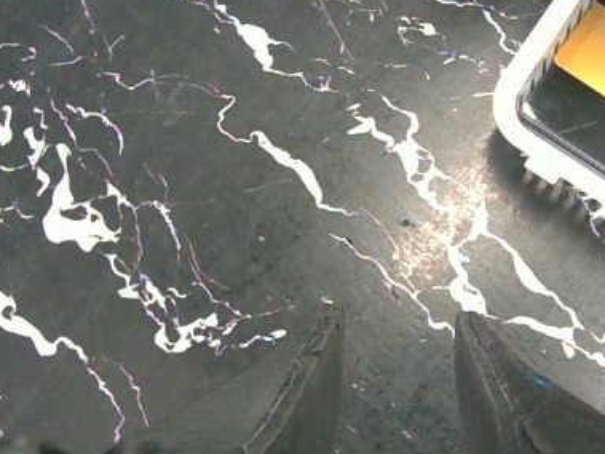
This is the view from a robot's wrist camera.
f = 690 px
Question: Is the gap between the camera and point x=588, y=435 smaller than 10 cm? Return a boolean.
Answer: True

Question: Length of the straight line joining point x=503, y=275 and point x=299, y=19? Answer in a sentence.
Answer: The actual distance between point x=503, y=275 and point x=299, y=19 is close to 16.1 cm.

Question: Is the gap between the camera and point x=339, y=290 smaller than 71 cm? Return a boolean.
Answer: True

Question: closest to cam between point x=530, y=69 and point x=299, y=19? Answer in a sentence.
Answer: Looking at point x=530, y=69 and point x=299, y=19, the camera sits closer to point x=530, y=69.

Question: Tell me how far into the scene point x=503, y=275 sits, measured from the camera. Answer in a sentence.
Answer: In this image, the depth of point x=503, y=275 is roughly 30.3 cm.

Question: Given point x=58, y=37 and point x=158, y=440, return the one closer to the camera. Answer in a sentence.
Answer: The nearer to the camera, of point x=58, y=37 and point x=158, y=440, is point x=158, y=440.

